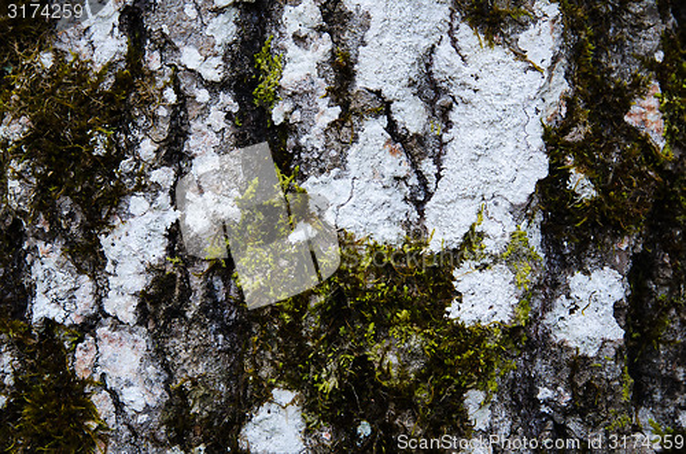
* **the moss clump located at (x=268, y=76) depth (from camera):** 20.7cm
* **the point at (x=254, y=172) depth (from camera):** 20.5cm
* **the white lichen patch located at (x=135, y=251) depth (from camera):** 20.2cm
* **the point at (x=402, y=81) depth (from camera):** 20.2cm
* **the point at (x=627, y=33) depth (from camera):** 22.2cm
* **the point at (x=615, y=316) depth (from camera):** 21.4cm
